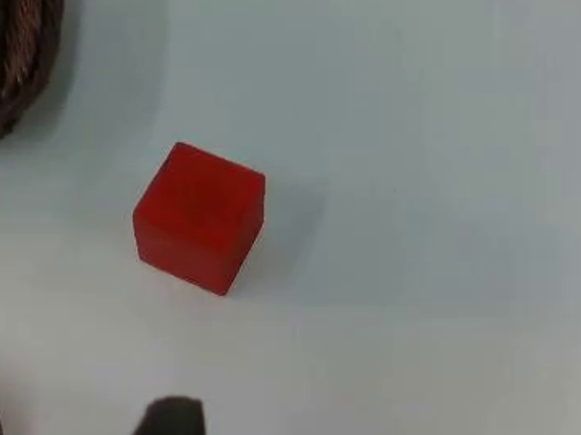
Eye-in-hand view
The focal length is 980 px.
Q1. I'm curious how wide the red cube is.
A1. 0.061 m or so.

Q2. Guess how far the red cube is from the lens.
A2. Around 0.466 m.

